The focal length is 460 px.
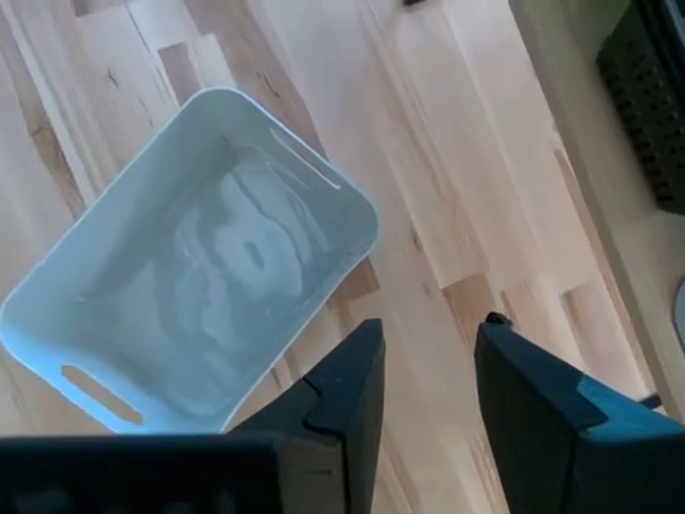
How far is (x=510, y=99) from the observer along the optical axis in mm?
373

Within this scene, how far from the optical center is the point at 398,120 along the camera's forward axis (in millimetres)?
367

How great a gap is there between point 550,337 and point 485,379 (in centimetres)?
31.1

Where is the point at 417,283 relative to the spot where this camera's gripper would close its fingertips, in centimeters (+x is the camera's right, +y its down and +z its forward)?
(3.8, 0.2, 25.5)

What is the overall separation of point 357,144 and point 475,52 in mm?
127

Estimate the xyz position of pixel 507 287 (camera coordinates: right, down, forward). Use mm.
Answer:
(134, 25, 367)

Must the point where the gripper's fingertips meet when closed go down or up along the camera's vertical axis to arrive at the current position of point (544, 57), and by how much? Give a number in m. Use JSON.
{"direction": "up", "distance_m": 0.120}

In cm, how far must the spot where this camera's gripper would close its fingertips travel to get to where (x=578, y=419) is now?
4.9

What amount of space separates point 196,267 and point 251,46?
0.174 metres

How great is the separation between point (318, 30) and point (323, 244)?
168 mm

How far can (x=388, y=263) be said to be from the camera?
362 millimetres

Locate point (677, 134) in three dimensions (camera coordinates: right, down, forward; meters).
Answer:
(0.140, -0.051, 0.180)

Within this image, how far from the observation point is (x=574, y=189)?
0.373m

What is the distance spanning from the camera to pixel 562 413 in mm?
62

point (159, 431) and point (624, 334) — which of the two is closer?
point (159, 431)

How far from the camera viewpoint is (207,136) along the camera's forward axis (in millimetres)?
328

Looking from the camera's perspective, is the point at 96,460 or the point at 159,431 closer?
the point at 96,460

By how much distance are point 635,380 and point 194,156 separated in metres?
0.395

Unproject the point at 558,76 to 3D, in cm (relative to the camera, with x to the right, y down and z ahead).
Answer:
(10.9, -9.1, 22.4)

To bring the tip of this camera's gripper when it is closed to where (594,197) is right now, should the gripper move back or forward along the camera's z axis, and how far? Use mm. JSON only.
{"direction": "forward", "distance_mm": 117}

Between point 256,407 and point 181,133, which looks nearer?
point 181,133

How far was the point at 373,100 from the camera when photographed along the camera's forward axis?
36.7 cm

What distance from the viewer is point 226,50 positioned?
0.363 m

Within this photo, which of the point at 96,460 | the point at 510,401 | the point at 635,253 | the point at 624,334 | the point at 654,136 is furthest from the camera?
the point at 624,334

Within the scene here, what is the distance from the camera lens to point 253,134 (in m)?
0.335

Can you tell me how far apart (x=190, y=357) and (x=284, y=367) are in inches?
2.67

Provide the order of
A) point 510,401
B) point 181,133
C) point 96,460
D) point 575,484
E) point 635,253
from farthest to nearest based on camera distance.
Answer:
point 181,133
point 635,253
point 510,401
point 575,484
point 96,460
